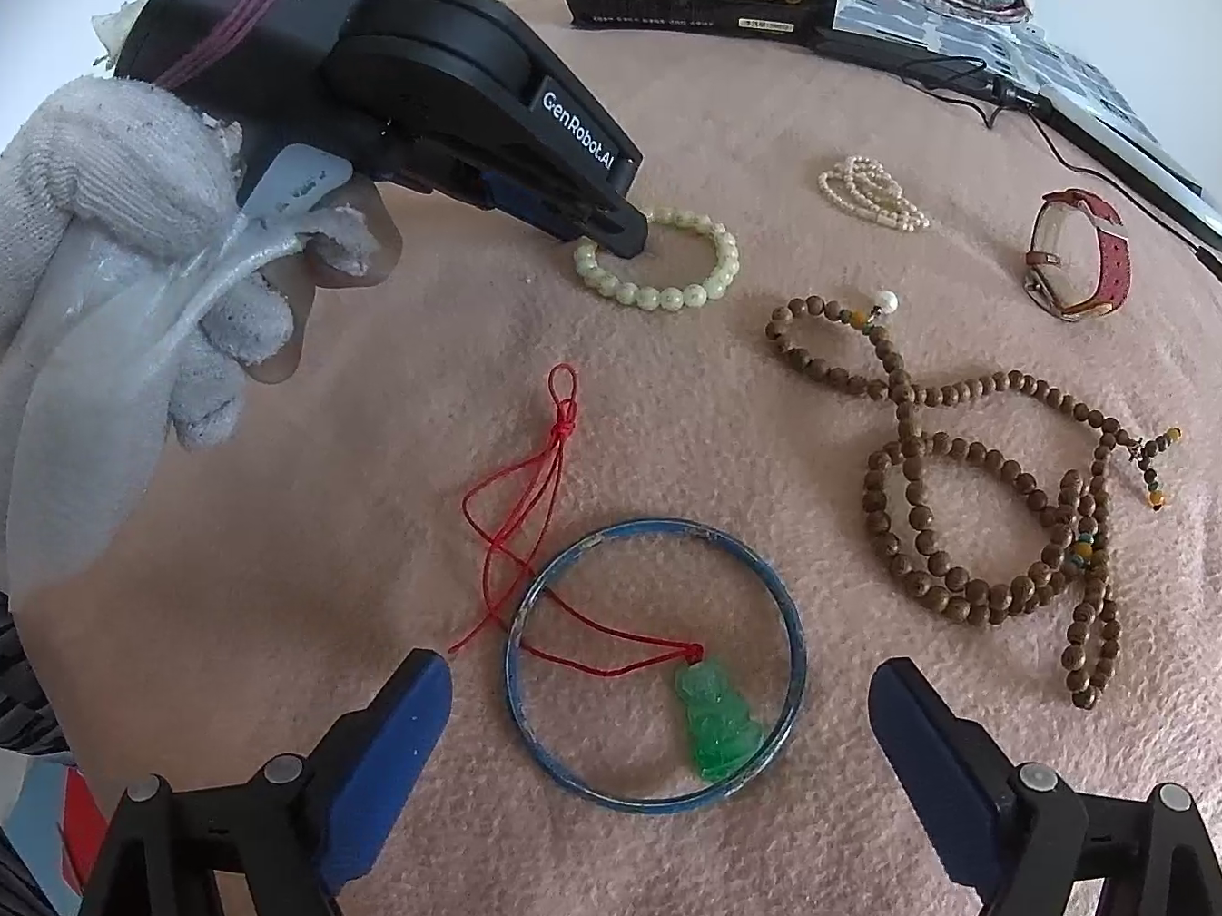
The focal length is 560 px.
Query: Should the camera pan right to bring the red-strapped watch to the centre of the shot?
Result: yes
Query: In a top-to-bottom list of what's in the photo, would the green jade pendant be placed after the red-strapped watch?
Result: yes
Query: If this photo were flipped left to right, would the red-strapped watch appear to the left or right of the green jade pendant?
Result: left
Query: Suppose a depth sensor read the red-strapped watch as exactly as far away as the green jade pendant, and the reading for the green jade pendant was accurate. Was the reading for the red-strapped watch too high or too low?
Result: too low
